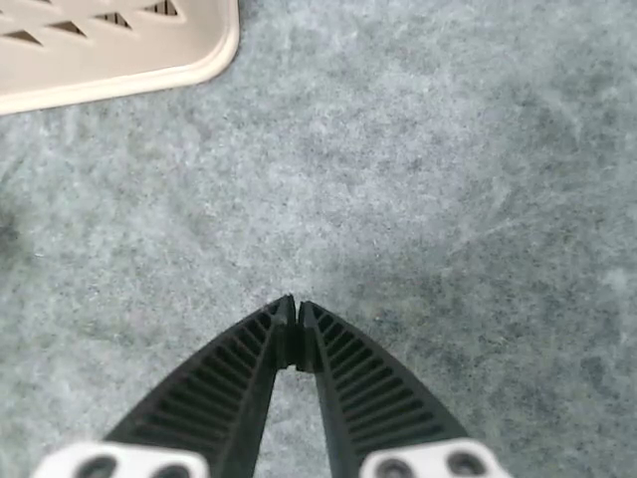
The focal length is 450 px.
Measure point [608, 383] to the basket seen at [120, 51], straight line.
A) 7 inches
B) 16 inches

A

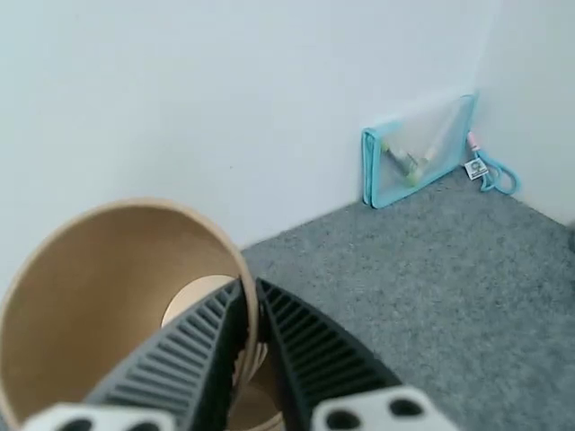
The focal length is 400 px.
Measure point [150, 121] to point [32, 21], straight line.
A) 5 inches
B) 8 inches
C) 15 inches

A

